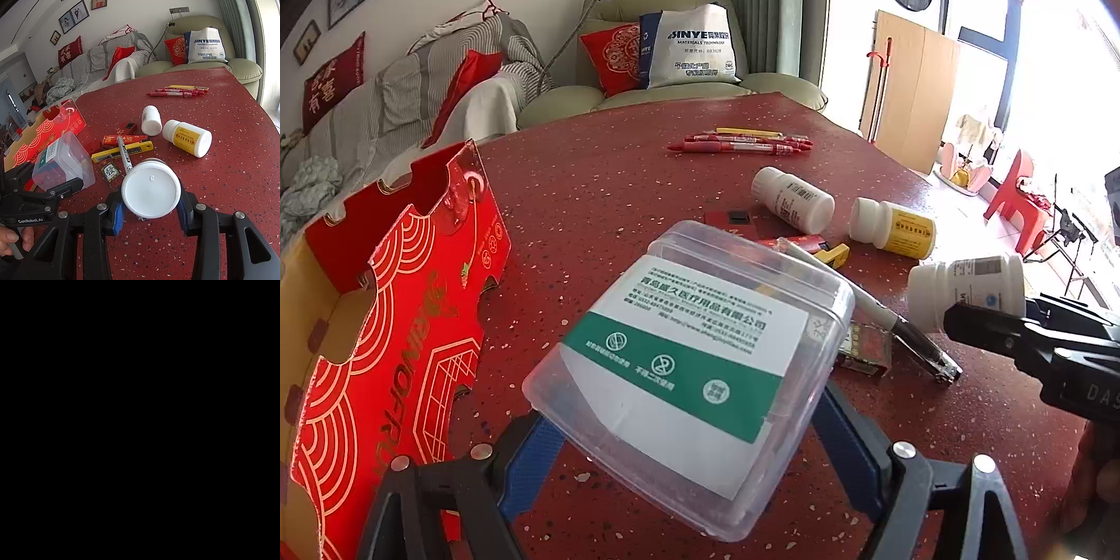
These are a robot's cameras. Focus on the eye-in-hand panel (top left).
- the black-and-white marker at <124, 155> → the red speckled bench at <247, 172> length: 159mm.
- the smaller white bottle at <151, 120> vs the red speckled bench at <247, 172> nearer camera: The red speckled bench.
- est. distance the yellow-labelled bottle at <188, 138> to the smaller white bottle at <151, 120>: 69mm.
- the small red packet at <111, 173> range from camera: 174mm.
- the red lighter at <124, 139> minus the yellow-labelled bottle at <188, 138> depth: 61mm.
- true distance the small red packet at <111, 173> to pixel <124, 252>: 104mm.
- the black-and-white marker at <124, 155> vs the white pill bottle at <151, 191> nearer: The white pill bottle.
